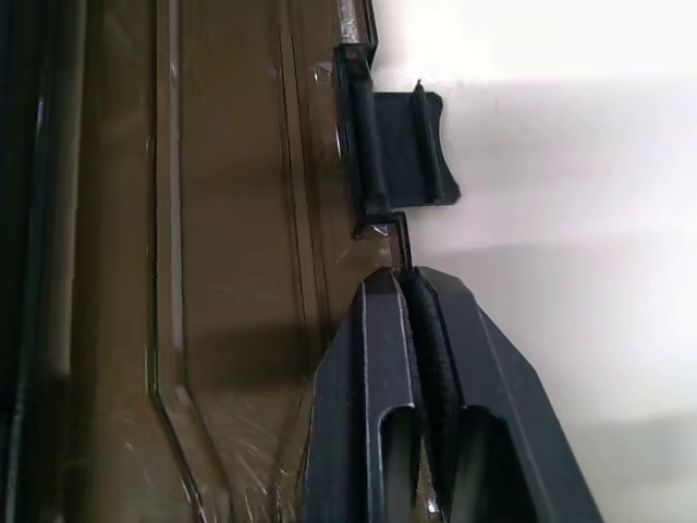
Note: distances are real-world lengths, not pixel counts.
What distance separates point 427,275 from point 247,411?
0.049 meters

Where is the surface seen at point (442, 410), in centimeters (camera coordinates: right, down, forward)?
(1.4, 2.2, 6.3)

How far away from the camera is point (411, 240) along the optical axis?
11.8 centimetres

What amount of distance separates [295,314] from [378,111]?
2.09 inches

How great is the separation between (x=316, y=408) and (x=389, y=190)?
57mm

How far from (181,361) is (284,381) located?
24 mm

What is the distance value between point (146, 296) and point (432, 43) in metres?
0.109

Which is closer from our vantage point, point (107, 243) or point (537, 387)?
point (537, 387)

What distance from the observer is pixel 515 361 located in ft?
0.216

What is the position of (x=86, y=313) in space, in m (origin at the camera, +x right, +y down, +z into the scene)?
(-0.059, 0.012, 0.098)

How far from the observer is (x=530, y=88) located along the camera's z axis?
0.419ft

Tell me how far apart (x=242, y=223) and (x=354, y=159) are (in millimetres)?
32

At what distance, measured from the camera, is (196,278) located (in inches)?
4.02

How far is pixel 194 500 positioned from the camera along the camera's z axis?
0.291ft

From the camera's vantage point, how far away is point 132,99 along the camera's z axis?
112 millimetres

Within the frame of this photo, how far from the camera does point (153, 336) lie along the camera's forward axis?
9.7 centimetres

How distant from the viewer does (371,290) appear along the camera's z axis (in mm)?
82

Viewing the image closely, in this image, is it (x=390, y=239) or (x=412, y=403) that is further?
(x=390, y=239)

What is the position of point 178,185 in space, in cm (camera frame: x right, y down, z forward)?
(-4.2, -1.9, 10.7)

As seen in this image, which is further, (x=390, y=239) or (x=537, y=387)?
(x=390, y=239)

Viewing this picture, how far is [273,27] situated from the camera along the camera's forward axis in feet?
0.393
